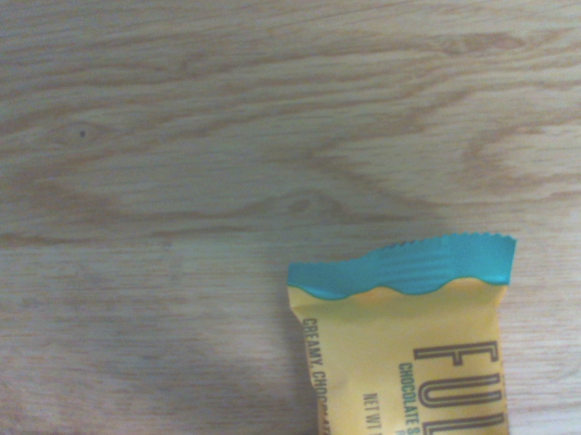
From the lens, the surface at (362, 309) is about 13.6 cm away.
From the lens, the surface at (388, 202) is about 15.5 cm away.
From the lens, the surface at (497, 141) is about 15.7 cm away.
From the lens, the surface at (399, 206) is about 15.5 cm away.
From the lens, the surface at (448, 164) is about 15.6 cm away.
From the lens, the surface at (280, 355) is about 15.1 cm away.
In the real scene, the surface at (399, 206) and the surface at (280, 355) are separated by 5.2 cm, point to point.
